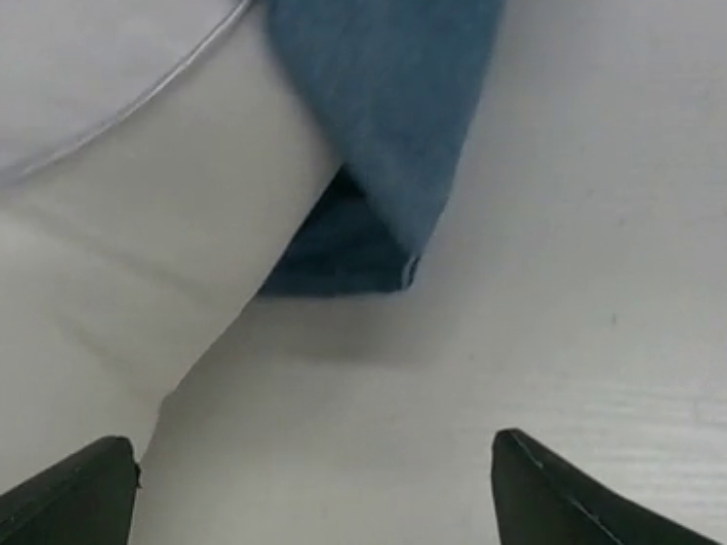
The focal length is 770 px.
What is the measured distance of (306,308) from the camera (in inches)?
13.29

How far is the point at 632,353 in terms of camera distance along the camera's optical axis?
12.04 inches

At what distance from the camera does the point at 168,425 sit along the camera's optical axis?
328 mm

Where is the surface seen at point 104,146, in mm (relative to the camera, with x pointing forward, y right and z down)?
(177, -59, -28)

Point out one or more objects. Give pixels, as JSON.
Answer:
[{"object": "pillowcase hem", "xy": [384, 53]}]

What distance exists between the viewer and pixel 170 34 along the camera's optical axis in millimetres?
175

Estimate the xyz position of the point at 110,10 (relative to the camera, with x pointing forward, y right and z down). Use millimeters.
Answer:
(170, -55, -56)

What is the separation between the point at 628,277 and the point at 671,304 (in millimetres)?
20

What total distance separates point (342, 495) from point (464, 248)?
117mm

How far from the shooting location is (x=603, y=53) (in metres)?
0.361

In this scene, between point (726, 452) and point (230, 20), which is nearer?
point (230, 20)

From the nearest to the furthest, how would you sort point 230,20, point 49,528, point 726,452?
1. point 49,528
2. point 230,20
3. point 726,452

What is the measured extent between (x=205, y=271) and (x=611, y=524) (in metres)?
0.142

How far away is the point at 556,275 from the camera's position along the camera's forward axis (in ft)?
1.063

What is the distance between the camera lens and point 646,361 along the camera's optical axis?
30.4 cm

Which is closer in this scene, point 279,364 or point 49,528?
point 49,528

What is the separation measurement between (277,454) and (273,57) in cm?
17.8

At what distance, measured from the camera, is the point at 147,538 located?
1.018 ft
